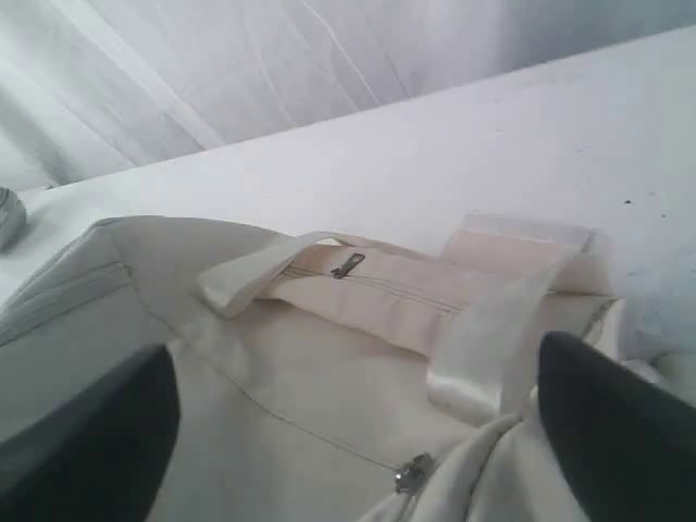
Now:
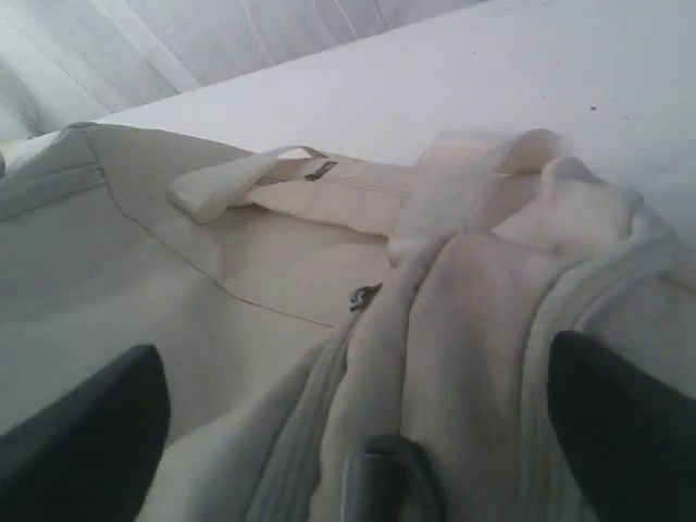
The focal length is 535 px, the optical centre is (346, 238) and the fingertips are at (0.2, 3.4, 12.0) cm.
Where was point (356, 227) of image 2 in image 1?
[389, 340]
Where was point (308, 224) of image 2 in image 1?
[336, 326]
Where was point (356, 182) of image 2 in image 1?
[386, 284]
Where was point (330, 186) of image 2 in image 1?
[358, 287]
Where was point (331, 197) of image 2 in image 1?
[360, 301]
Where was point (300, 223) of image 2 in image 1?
[328, 324]
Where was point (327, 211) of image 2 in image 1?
[358, 318]
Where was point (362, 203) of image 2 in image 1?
[395, 313]
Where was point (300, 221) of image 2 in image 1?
[328, 322]
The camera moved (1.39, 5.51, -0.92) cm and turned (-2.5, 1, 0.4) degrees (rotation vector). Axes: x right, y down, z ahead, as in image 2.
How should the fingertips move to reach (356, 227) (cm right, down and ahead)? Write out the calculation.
Match in image 1: (389, 340)
Lens distortion: small
With the camera's turn undone = (389, 340) rotated by (2.5, -1, -0.4) degrees = (380, 316)
Parallax in y = 316 − 227 = 89 px
Pixels from centre = 316 − 238 = 78 px
Depth = (focal length × move down − pixels from centre × move ahead) ÷ parallax = (535 × 5.51 − 78 × (-0.92)) ÷ 89 = (2947.85 − (-71.76)) ÷ 89 = 3019.61 ÷ 89 = 33.9 cm
Right of the camera = (x − centre x) × depth ÷ focal length = (356 − 346) × 33.9 ÷ 535 = 0.6 cm
Down from the camera = (y − centre y) × depth ÷ focal length = (227 − 238) × 33.9 ÷ 535 = -0.7 cm
From the fingertips = (right, down, depth) − fingertips = (0.6, -0.7, 33.9) − (0.2, 3.4, 12.0) = (0.4, -4.1, 21.9) cm
Between the fingers? no
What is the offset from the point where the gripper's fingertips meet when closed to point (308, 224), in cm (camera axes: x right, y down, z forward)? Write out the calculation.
Match in image 1: (336, 326)
Lens distortion: small
With the camera's turn undone = (336, 326) rotated by (2.5, -1, -0.4) degrees = (327, 302)
Parallax in y = 302 − 224 = 78 px
Pixels from centre = 302 − 238 = 64 px
Depth = (focal length × move down − pixels from centre × move ahead) ÷ parallax = (535 × 5.51 − 64 × (-0.92)) ÷ 78 = (2947.85 − (-58.88)) ÷ 78 = 3006.73 ÷ 78 = 38.5 cm
Right of the camera = (x − centre x) × depth ÷ focal length = (308 − 346) × 38.5 ÷ 535 = -2.7 cm
Down from the camera = (y − centre y) × depth ÷ focal length = (224 − 238) × 38.5 ÷ 535 = -1.0 cm
From the fingertips = (right, down, depth) − fingertips = (-2.7, -1.0, 38.5) − (0.2, 3.4, 12.0) = (-2.9, -4.4, 26.5) cm
Between the fingers? no
